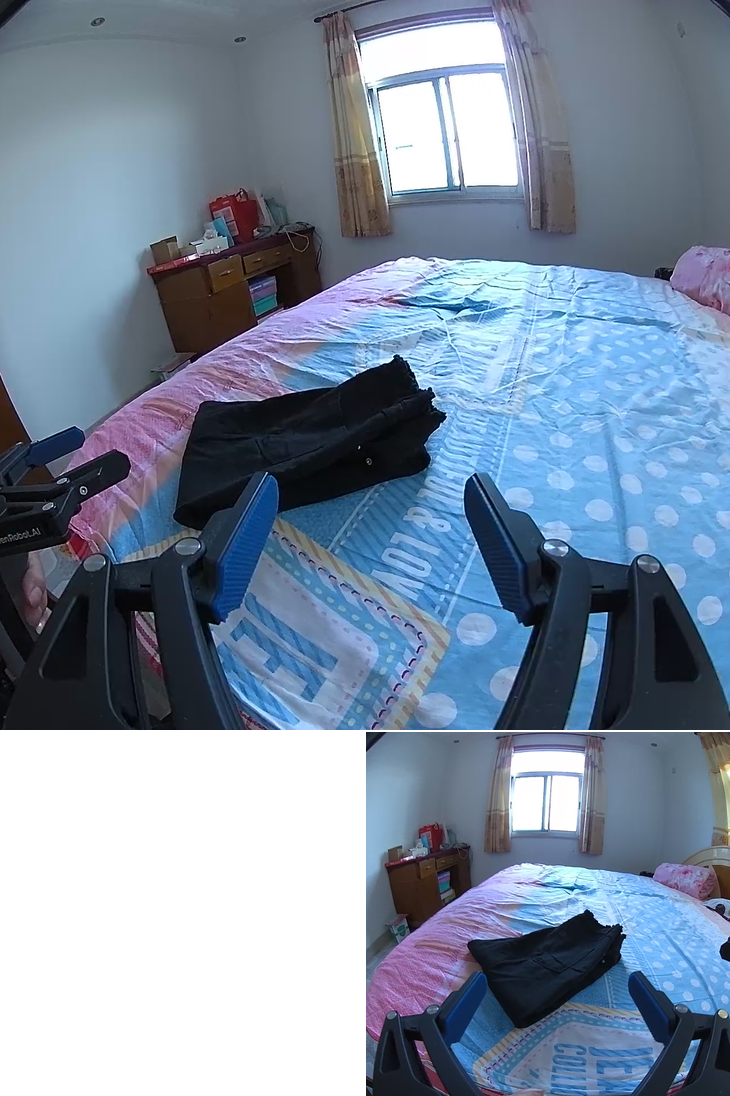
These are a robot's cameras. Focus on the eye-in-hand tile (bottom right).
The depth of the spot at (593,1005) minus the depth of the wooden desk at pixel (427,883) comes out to -1.146 m.
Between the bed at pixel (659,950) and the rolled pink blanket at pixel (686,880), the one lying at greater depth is the rolled pink blanket.
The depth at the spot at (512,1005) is 0.218 m.
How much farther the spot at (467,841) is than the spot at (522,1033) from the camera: 1.957 m.
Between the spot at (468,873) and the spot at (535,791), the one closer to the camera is the spot at (535,791).
